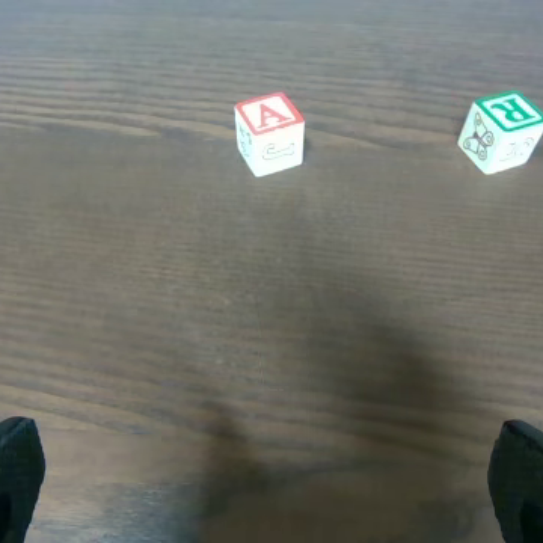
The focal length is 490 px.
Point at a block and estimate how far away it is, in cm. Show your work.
Position in the image: (507, 122)
Opposite edges: (480, 168), (521, 94)
Apparent span = √((521 - 480)² + (168 - 94)²) = 85 px
True span ≈ 4.4 cm
Distance from the camera = focal length · true span / apparent span = 490 · 4.4 / 85 = 25.4 cm
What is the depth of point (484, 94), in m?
0.317
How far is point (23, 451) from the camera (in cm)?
8.9
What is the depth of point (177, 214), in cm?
26.1
